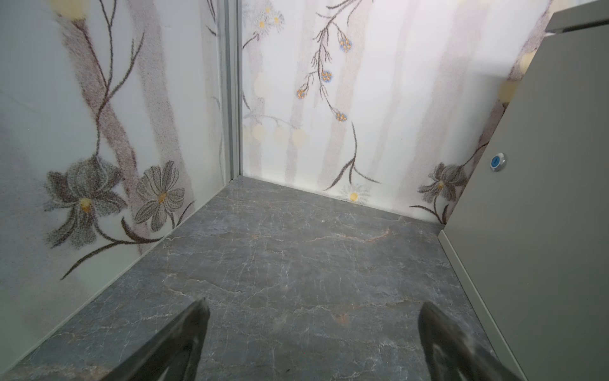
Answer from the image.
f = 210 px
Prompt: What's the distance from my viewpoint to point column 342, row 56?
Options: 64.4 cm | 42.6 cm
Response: 42.6 cm

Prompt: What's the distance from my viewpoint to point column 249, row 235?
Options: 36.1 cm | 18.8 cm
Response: 36.1 cm

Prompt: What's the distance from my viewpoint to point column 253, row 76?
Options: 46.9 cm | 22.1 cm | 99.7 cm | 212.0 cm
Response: 46.9 cm

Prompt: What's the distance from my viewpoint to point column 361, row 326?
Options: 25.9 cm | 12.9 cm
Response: 25.9 cm

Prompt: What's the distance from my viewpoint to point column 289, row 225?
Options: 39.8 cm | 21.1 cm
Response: 39.8 cm

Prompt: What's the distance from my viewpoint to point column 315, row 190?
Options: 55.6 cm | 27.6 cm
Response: 55.6 cm

